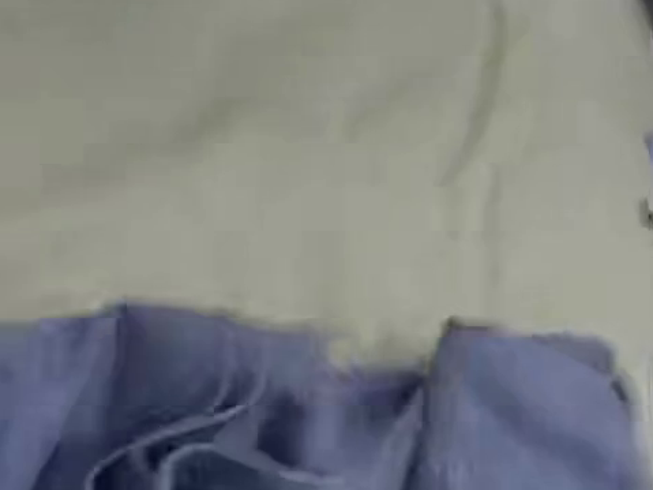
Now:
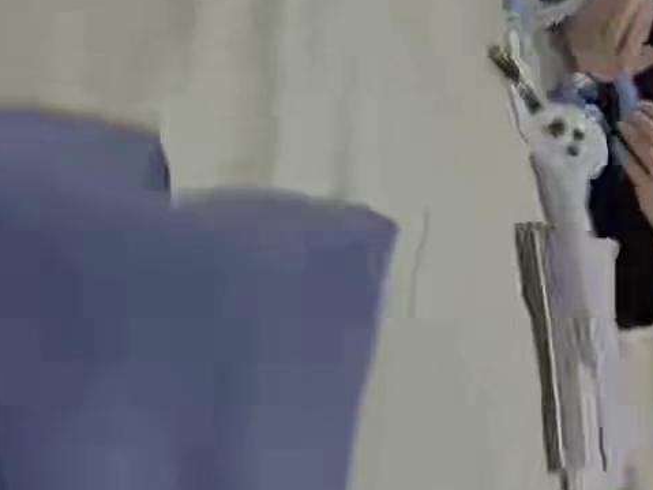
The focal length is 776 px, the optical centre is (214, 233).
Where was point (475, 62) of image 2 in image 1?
[627, 217]
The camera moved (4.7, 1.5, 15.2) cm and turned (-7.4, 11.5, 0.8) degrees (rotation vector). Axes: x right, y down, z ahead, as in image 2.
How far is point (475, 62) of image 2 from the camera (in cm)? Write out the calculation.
Same point in image 1: (627, 217)
Lens distortion: too large to triangulate
Depth by eye ~ 46.8 cm
